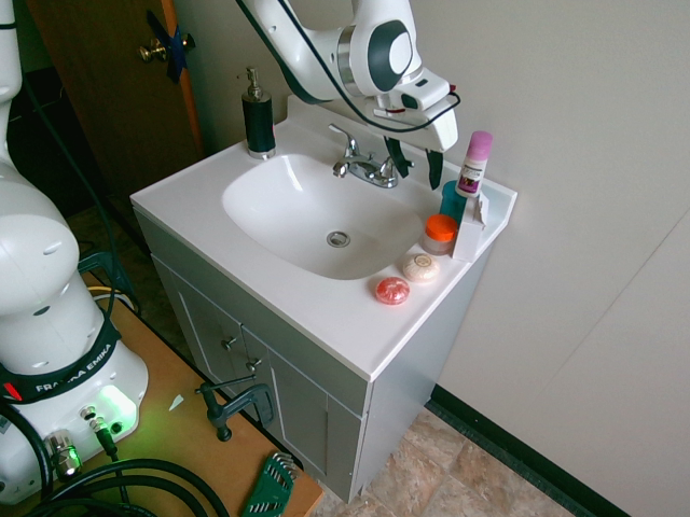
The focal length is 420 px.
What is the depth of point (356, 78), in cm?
56.5
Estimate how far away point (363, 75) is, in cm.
55.8
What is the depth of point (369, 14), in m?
0.55
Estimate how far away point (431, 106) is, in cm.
64.1
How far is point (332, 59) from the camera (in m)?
0.56
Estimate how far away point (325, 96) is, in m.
0.61
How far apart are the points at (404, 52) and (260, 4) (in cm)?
19.7
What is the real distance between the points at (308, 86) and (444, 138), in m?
0.22
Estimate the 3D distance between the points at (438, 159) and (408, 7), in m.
0.24
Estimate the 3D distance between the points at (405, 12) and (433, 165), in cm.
24.2
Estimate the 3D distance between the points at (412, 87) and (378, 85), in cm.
9.9
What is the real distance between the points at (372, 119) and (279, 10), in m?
0.29
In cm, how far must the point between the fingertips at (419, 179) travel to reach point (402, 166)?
4.4
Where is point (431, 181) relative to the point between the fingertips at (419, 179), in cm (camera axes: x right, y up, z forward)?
1.4, -1.2, -4.5
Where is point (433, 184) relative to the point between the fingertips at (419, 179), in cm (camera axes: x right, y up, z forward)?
1.8, -1.8, -4.4
